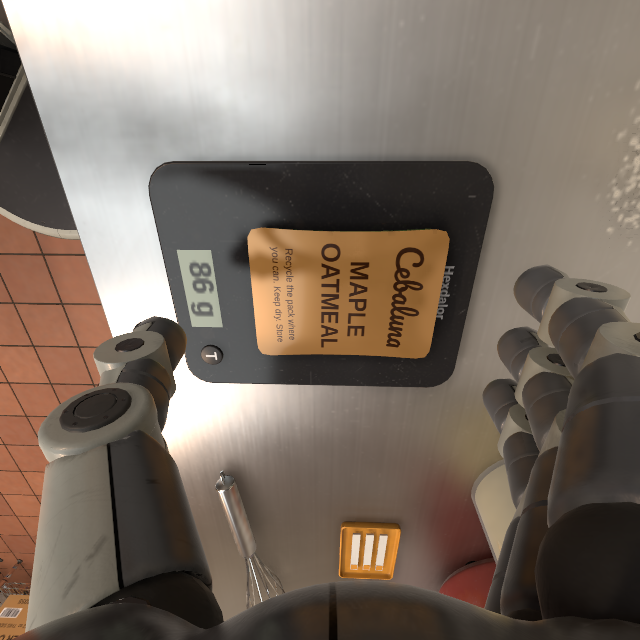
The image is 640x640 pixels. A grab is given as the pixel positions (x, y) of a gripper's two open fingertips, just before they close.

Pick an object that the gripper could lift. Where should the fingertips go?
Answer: [[210, 505], [263, 493]]

